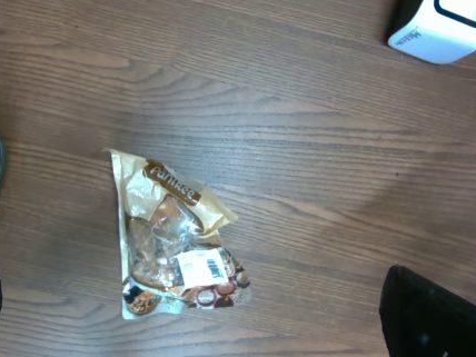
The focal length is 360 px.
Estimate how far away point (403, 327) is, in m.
0.080
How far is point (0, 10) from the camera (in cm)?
41.3
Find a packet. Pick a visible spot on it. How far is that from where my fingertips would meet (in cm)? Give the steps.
Where the fingertips would meet: at (183, 285), depth ≈ 9.5 cm
Packet: at (182, 274), depth ≈ 39.2 cm
Forward = object depth − fingertip depth = 39.2 − 9.5 = 29.7 cm
Right of the fingertips ≈ -0.3 cm
Down from the fingertips ≈ 9.2 cm
Straight-line distance = √(forward² + right² + down²) = √(29.7² + (-0.3)² + 9.2²) = 31.1 cm
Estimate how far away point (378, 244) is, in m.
0.453
